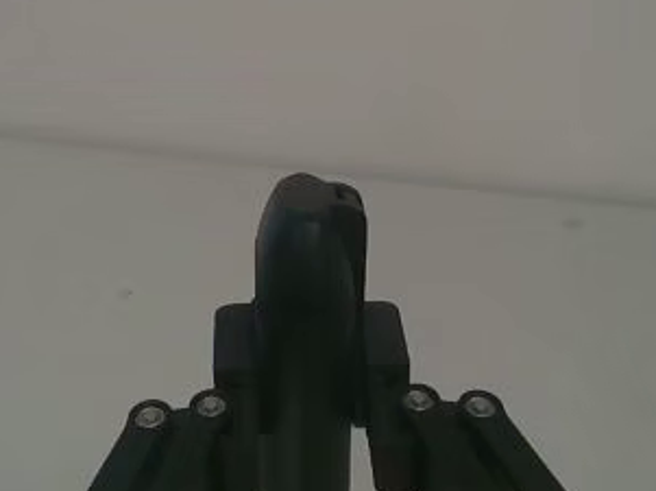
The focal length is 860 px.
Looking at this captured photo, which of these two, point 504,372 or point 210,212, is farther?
point 210,212

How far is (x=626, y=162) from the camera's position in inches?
22.10

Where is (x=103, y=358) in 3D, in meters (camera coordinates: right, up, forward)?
(-0.101, -0.050, 0.384)

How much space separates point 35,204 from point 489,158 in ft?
0.958

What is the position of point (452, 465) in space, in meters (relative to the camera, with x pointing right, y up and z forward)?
(0.019, -0.034, 0.138)

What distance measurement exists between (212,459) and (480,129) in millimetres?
451

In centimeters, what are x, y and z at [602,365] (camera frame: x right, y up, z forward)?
(12.6, -5.4, 41.0)

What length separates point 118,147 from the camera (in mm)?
588

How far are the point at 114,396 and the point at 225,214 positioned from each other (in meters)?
0.159

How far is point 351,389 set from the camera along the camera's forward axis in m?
0.161

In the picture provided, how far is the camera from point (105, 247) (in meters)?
0.456

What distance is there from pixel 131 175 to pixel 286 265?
0.382m

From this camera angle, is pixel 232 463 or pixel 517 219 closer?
pixel 232 463

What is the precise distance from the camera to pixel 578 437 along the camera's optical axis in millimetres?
372

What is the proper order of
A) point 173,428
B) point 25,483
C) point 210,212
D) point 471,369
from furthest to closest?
1. point 210,212
2. point 471,369
3. point 25,483
4. point 173,428

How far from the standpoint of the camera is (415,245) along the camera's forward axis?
1.616 feet

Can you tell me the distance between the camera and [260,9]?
53.6cm

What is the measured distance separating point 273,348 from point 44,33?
0.468 meters

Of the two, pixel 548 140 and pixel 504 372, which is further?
pixel 548 140

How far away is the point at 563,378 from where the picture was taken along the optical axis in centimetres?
40.1

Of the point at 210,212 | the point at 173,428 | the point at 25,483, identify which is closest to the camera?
the point at 173,428

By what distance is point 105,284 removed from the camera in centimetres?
42.9

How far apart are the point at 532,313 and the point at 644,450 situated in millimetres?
91
